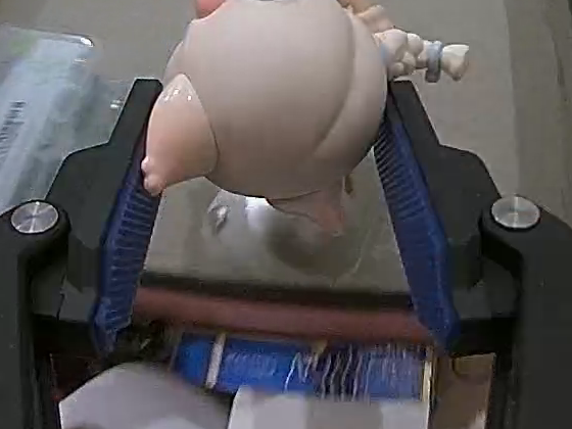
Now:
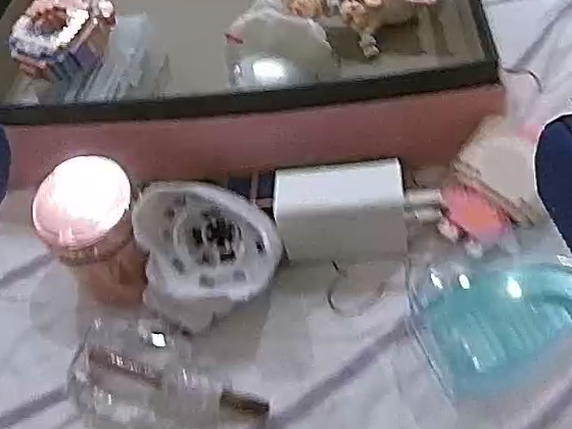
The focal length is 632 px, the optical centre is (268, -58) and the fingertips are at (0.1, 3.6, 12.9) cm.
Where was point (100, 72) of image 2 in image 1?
[17, 135]
